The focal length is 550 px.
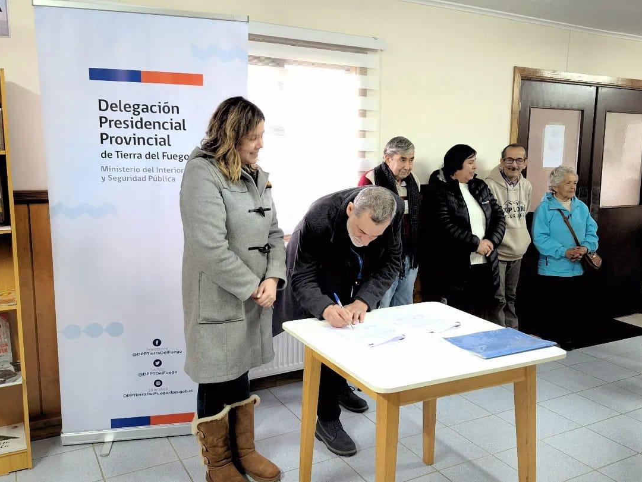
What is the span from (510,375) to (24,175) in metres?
2.50

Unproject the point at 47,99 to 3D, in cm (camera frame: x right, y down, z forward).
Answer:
(-123, -64, 254)

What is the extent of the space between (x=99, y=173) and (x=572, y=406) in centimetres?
288

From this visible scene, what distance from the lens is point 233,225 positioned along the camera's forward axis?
7.10 ft

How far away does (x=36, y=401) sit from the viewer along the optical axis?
2.96m

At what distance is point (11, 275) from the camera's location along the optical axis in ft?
9.13

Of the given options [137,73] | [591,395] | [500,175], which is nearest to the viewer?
[137,73]

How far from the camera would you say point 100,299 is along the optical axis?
8.84 feet

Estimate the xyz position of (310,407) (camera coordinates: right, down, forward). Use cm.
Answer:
(-4, 66, 218)

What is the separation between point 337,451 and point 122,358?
115 centimetres

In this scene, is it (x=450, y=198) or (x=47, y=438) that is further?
(x=450, y=198)

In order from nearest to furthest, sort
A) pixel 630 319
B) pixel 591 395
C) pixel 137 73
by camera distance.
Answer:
pixel 137 73 < pixel 591 395 < pixel 630 319

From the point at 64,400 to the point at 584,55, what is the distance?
4.56 meters

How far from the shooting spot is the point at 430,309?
2351 millimetres

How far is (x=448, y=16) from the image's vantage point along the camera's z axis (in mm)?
3876

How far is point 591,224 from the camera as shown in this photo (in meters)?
3.98

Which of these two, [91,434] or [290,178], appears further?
[290,178]

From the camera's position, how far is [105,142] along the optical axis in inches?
103

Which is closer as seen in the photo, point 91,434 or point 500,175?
point 91,434

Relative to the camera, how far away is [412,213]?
3.50 meters

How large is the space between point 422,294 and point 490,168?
1.19 metres

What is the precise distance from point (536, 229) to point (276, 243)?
2372 millimetres

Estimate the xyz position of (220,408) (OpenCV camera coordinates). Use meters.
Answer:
(-0.41, 0.69, 2.28)
